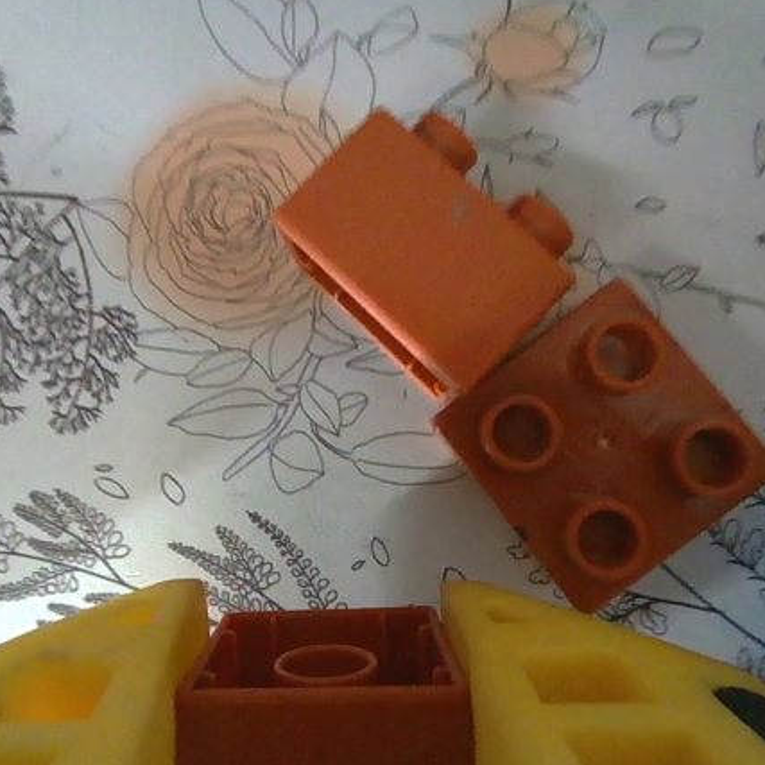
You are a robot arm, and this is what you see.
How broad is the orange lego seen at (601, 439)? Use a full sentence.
Edge to edge, the orange lego seen at (601, 439) spans 3.1 centimetres.
